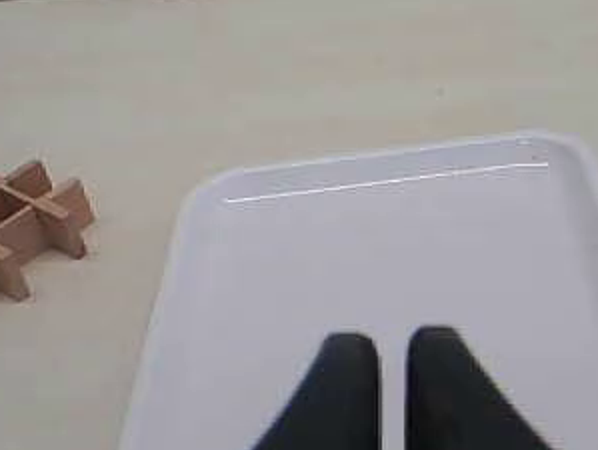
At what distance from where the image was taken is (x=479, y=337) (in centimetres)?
39.4

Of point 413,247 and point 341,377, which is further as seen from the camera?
point 413,247

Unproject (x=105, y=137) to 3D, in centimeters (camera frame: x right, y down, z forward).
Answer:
(-10.8, -5.0, 55.8)

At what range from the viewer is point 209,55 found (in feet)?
2.020

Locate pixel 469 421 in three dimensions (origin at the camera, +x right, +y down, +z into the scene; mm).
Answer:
(16, 18, 91)

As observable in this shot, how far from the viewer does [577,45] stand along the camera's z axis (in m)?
0.553

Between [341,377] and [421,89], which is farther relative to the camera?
[421,89]

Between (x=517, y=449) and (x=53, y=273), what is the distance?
0.402 meters

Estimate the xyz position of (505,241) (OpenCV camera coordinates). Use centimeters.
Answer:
(8.8, 0.7, 42.0)

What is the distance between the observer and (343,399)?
9.7 centimetres

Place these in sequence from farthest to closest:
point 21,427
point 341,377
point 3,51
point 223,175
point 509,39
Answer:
1. point 3,51
2. point 509,39
3. point 223,175
4. point 21,427
5. point 341,377

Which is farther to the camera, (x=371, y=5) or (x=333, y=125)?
(x=371, y=5)

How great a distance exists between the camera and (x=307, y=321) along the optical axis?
404mm

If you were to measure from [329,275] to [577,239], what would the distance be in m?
0.106

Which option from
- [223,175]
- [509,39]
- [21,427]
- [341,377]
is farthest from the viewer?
[509,39]

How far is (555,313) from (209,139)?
0.231m

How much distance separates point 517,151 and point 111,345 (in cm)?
20.6

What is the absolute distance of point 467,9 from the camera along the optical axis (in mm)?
612

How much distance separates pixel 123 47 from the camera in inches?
25.42

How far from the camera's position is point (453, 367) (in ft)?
0.341

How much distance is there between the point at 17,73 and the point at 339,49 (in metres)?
0.208

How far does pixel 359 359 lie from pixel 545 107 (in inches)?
16.65

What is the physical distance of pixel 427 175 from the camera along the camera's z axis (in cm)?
47.0
